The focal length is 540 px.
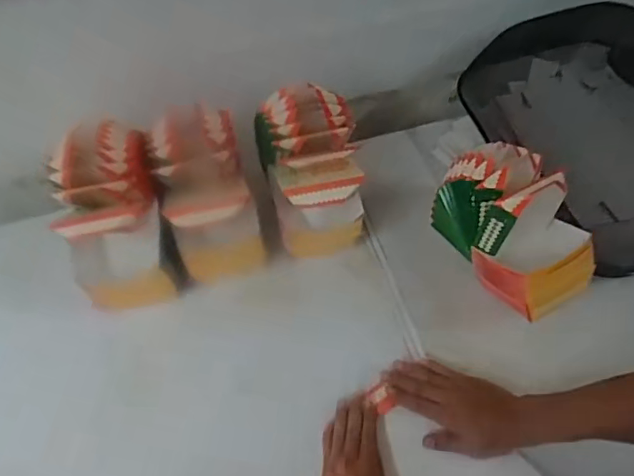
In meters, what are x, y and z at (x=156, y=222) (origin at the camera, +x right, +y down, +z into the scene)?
(-0.196, -0.019, 0.651)

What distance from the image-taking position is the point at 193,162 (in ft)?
2.10

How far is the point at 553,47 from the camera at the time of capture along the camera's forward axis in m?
0.94

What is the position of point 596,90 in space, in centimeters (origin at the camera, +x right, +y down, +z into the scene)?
(47.8, -25.2, 91.7)

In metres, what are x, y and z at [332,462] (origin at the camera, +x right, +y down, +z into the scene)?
(0.017, 0.259, 0.621)

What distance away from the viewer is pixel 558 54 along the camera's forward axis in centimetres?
94.5

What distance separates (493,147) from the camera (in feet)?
2.21

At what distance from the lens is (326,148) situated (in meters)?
0.65

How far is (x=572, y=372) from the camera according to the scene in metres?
0.71

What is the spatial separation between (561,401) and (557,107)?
0.56m

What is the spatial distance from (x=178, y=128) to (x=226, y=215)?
0.390 ft

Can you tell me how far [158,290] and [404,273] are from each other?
0.36 metres

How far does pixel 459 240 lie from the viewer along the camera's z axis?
30.17 inches

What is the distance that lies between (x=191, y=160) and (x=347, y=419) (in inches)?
14.47

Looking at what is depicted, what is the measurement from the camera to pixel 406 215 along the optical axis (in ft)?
2.77

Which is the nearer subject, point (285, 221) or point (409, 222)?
point (285, 221)

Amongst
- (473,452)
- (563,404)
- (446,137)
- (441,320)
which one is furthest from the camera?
(446,137)

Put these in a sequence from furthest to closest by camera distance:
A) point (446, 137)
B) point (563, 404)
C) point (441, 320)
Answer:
point (446, 137)
point (441, 320)
point (563, 404)

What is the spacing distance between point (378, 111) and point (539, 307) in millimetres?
479

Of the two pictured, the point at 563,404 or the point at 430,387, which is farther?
the point at 430,387

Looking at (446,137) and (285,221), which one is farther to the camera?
(446,137)

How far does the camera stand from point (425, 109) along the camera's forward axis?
102.0 cm

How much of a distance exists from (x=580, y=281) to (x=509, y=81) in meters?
0.48
